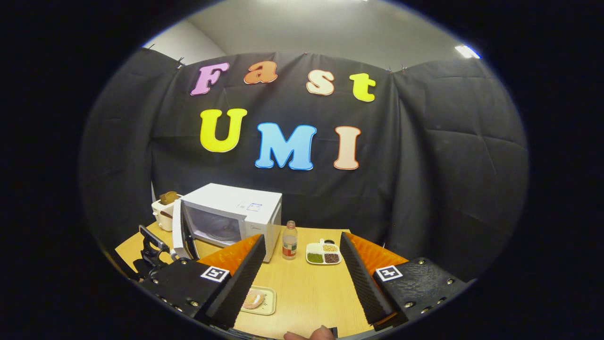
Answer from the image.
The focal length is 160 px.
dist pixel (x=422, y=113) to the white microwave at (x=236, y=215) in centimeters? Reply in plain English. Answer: Close to 107.7 cm.
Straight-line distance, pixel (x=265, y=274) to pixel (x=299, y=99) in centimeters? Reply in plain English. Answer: The distance is about 99.8 cm.
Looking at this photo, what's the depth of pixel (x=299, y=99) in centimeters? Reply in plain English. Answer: Its depth is about 79.9 cm.
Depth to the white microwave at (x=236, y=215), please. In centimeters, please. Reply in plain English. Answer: About 45.6 cm.
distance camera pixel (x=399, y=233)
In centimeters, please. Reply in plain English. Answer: It's about 62.1 cm away.
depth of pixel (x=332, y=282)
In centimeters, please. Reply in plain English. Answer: That's 40.0 cm.
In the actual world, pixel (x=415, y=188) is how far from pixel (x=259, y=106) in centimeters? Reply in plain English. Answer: I'd say 101.0 cm.
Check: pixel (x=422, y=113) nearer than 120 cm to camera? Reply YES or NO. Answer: YES
